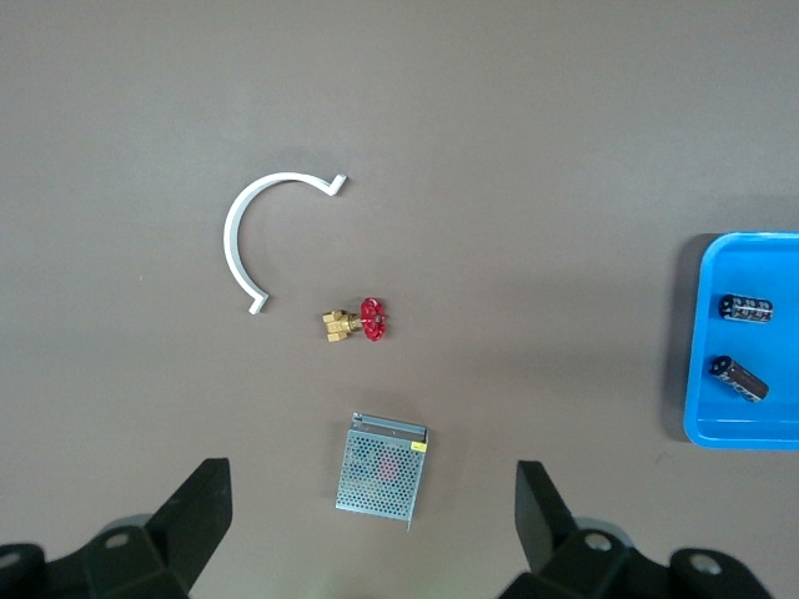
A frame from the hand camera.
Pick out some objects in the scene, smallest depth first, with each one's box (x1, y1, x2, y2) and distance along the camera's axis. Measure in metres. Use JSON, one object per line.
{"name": "black cylindrical capacitor", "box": [719, 295, 774, 323], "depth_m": 0.564}
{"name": "blue tray", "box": [684, 232, 799, 450], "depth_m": 0.577}
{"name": "black cylindrical capacitor", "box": [709, 356, 769, 402], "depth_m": 0.578}
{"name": "brass valve", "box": [322, 297, 387, 342], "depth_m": 0.587}
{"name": "metal power supply", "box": [336, 413, 428, 529], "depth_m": 0.606}

